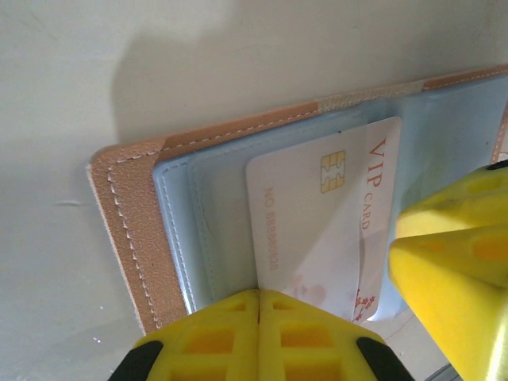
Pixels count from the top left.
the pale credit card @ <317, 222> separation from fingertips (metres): 0.03
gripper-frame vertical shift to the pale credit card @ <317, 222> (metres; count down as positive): -0.02
